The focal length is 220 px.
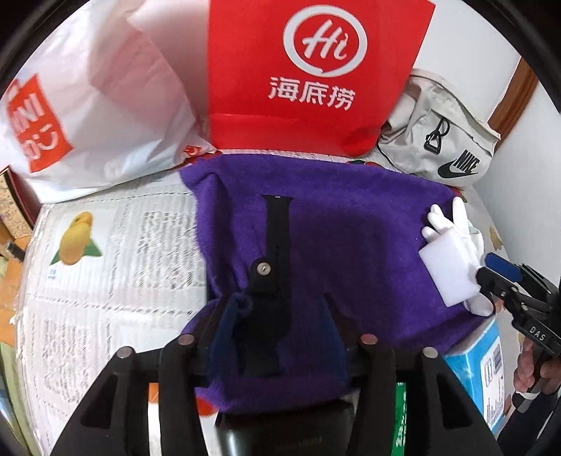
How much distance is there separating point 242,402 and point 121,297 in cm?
13.3

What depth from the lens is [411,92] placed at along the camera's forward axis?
210 mm

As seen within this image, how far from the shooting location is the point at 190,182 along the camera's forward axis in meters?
0.176

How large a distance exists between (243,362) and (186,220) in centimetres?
13.8

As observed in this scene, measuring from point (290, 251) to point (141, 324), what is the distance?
14.4 centimetres

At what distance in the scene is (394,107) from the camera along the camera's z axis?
9.50 inches

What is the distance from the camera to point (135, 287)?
155mm

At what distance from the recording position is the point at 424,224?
244 millimetres

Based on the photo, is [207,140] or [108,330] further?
[207,140]

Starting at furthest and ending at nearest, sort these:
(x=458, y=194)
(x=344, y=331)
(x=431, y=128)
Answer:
(x=458, y=194)
(x=431, y=128)
(x=344, y=331)

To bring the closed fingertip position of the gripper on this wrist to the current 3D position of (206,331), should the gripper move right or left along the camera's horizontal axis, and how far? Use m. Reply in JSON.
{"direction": "left", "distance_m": 0.028}

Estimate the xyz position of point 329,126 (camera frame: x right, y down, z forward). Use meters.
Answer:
(0.065, -0.144, 0.232)

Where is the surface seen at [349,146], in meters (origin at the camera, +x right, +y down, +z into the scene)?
(0.099, -0.133, 0.264)

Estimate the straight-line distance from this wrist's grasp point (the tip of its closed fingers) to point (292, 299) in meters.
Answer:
0.044

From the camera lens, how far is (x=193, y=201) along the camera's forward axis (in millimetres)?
205

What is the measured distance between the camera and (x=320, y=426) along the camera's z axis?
0.083 metres

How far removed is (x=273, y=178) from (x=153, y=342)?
0.186 m

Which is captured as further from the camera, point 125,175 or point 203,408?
point 125,175

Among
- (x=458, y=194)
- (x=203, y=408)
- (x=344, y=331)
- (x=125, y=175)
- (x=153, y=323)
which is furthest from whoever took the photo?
(x=458, y=194)

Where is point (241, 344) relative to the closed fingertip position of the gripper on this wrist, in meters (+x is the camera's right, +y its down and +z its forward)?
(-0.026, 0.038, 0.013)

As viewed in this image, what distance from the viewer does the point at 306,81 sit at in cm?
17.7

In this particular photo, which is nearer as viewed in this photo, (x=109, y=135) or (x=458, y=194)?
(x=109, y=135)

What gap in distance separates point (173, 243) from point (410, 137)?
13.88 inches

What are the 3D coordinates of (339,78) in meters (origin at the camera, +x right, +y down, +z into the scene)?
(0.067, -0.176, 0.172)

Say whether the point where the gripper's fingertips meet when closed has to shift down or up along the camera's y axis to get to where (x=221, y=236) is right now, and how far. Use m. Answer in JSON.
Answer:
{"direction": "up", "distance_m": 0.040}

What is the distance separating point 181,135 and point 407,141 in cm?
31.9

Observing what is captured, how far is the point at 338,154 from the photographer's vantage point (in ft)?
0.913
